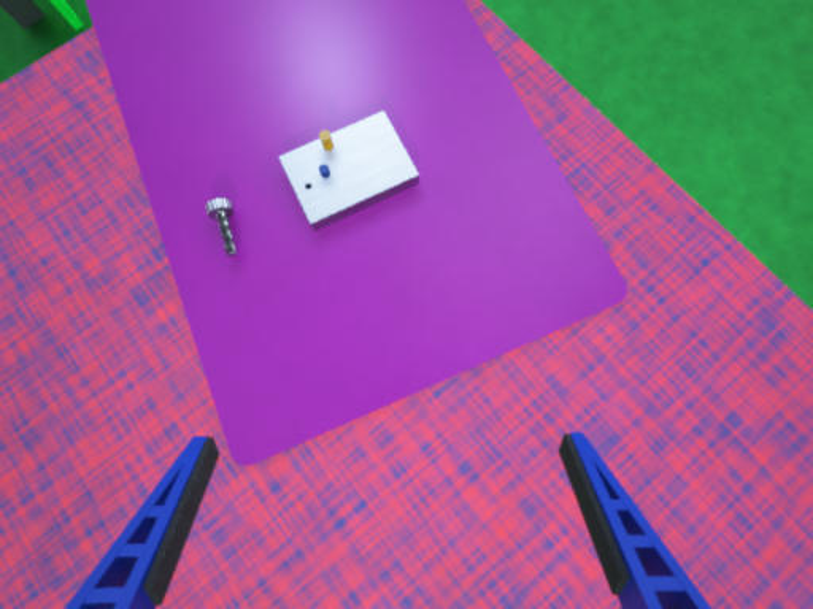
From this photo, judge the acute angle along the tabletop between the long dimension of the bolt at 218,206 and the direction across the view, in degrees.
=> 71
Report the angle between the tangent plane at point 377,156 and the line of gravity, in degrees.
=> 90
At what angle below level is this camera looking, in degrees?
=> 77
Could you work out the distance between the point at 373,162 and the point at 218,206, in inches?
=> 5
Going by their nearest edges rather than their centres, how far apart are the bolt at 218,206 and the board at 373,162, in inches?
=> 2
